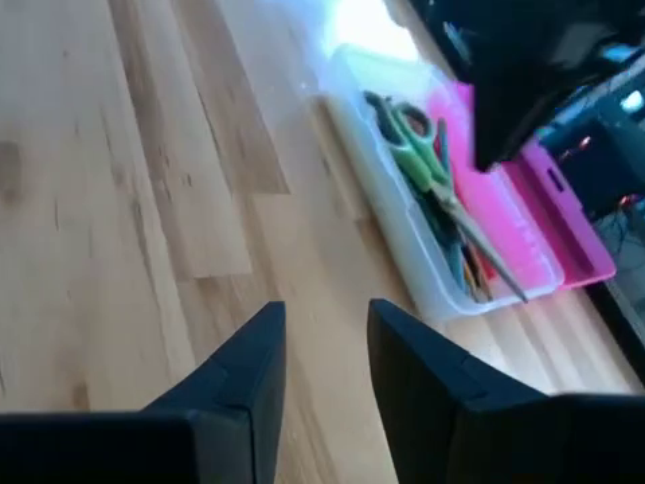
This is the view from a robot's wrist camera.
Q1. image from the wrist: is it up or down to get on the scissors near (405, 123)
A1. up

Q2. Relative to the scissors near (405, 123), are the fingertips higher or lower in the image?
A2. lower

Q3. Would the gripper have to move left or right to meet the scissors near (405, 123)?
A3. right

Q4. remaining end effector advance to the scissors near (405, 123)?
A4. approximately 24.3 centimeters

